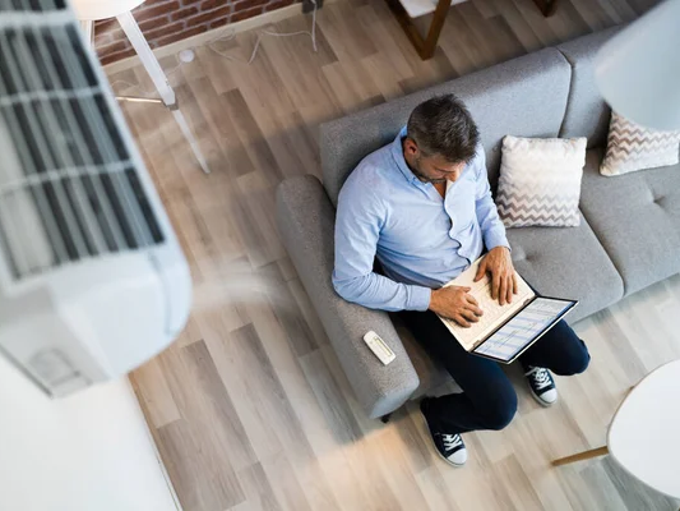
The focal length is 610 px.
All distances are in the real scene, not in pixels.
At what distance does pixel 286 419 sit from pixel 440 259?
768 millimetres

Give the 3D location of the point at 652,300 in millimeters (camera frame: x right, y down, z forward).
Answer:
(1237, 179, 2439)

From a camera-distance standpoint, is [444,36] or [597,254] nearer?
[597,254]

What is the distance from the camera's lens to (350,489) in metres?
2.03

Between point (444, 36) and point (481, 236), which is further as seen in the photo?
point (444, 36)

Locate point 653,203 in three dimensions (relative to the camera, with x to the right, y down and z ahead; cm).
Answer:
(113, -19, 221)

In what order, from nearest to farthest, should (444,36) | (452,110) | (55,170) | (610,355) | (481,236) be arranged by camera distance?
1. (55,170)
2. (452,110)
3. (481,236)
4. (610,355)
5. (444,36)

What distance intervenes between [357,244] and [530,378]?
3.17 feet

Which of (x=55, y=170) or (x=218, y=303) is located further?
(x=218, y=303)

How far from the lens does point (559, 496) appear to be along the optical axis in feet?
6.93

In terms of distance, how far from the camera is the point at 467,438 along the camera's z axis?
215 centimetres

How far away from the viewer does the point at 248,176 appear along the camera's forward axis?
2.41m

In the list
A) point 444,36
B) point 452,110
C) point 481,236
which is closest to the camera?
point 452,110

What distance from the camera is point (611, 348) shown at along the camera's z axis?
2.34m

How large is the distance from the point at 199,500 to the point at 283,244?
3.02ft

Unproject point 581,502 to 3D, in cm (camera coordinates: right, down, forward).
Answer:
(83, 85, 211)

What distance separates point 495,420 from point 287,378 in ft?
2.35

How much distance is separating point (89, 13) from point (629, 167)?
185 cm

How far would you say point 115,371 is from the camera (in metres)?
0.59

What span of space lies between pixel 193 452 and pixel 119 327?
1625 mm

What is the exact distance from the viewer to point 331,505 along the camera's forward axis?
2.00 meters

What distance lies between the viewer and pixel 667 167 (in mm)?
2261

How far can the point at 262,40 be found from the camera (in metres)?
2.65
